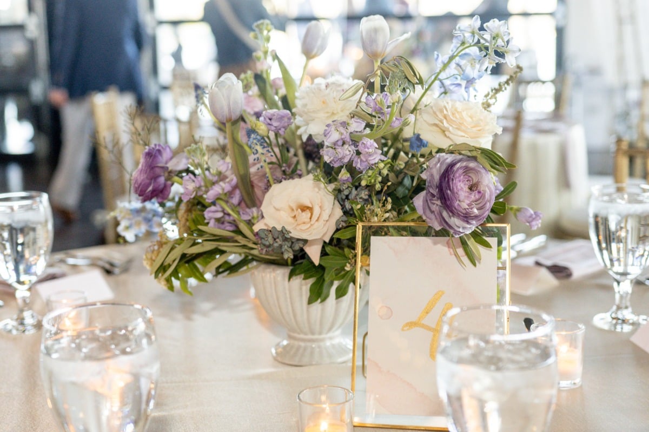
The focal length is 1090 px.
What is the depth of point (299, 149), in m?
1.240
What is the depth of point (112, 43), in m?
4.734
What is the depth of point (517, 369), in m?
0.887
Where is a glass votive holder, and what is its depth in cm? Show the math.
Position in the image: (569, 352)
Endpoints: (568, 321), (570, 388)
Size in pixels = √((570 − 568)² + (388 − 321)²) = 67 px
Physical size ≈ 7.2 cm
Distance from the camera = focal length × physical size ÷ size in pixels = 1090 × 7.2 ÷ 67 = 117.1 cm
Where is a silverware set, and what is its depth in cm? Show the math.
Position in the image: (94, 262)
Endpoints: (52, 257), (130, 267)
Size in pixels = √((130 − 52)² + (267 − 257)²) = 79 px
Physical size ≈ 11.8 cm
Distance from the camera = focal length × physical size ÷ size in pixels = 1090 × 11.8 ÷ 79 = 162.8 cm
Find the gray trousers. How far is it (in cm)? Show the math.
Position in the image: (78, 150)
Endpoints: (57, 206), (120, 93)
Size in pixels = √((120 − 57)² + (206 − 93)²) = 129 px
Physical size ≈ 56.9 cm
Distance from the camera = focal length × physical size ÷ size in pixels = 1090 × 56.9 ÷ 129 = 480.8 cm
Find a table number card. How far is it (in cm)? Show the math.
Position in the image: (416, 317)
Endpoints: (386, 414), (441, 237)
Size in pixels = √((441 − 386)² + (414 − 237)²) = 185 px
Physical size ≈ 19.1 cm
Distance from the camera = focal length × physical size ÷ size in pixels = 1090 × 19.1 ÷ 185 = 112.5 cm
